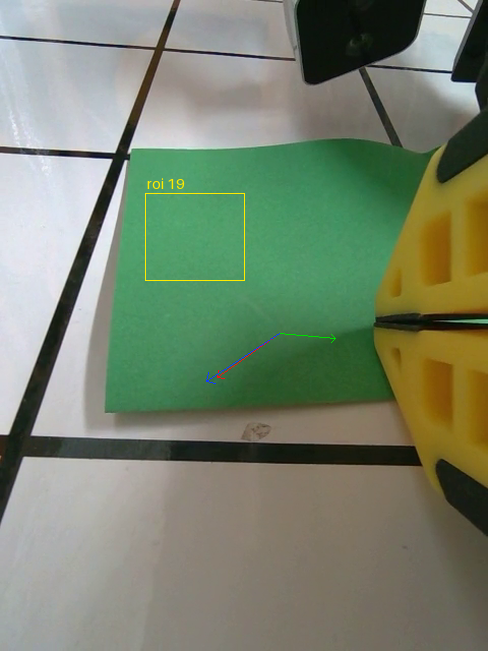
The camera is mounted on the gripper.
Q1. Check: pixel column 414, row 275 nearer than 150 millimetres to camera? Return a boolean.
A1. True

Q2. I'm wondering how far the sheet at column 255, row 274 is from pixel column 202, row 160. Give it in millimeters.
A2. Best guess: 55 millimetres.

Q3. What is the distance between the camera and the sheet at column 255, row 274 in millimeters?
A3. Depth: 105 millimetres.

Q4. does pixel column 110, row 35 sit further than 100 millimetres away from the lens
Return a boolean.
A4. True

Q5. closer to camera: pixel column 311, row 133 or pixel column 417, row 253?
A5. Pixel column 417, row 253 is closer.

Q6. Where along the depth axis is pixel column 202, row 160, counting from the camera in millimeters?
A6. The depth is 136 millimetres.

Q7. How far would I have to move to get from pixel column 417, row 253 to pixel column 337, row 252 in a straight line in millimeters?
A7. I'd say 43 millimetres.

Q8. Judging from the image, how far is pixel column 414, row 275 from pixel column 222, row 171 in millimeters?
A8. Just about 84 millimetres.

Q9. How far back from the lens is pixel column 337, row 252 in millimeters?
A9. 113 millimetres or so.

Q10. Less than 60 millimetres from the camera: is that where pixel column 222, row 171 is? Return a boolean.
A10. False

